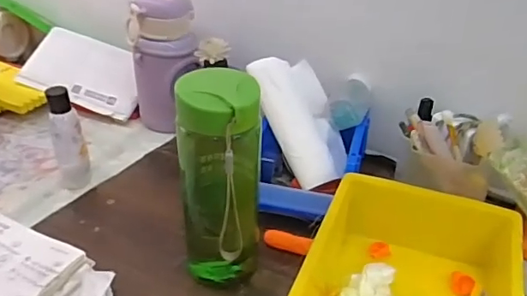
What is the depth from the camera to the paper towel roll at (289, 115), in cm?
61.5
